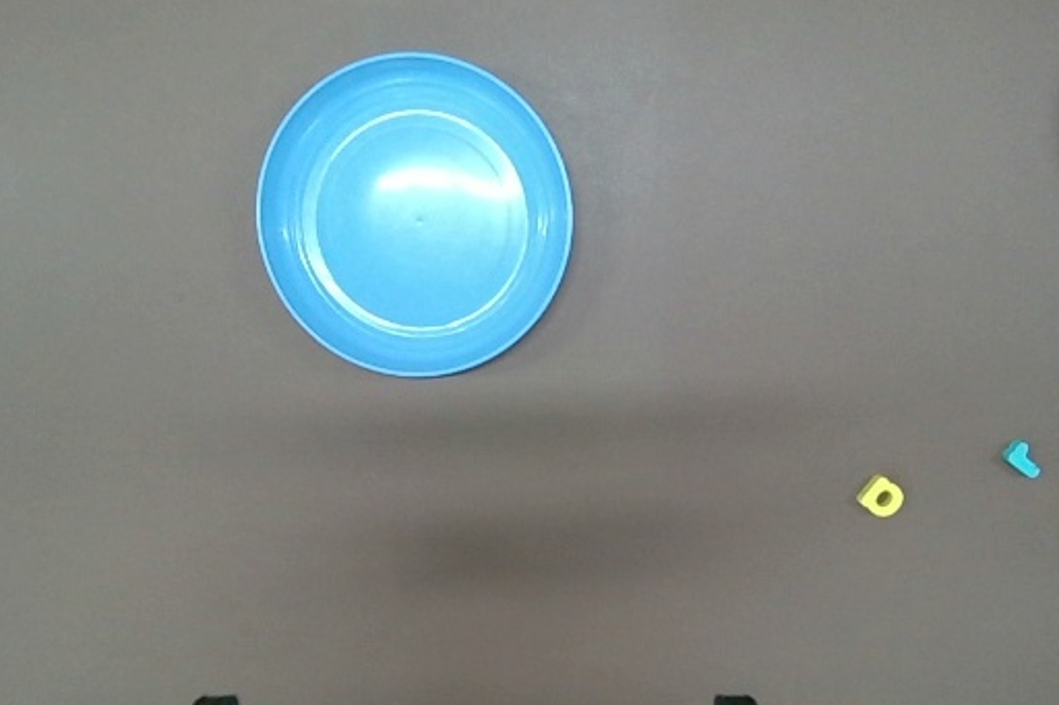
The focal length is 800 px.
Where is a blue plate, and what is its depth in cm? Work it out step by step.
Position in the image: (414, 209)
Endpoints: (415, 54), (415, 375)
Apparent span = 375 - 54 = 321 px
Physical span ≈ 19.7 cm
Distance from the camera = focal length × physical span / apparent span = 800 × 19.7 / 321 = 49.1 cm
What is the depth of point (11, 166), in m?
0.52
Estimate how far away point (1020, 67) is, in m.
0.50
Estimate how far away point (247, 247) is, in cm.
53.1
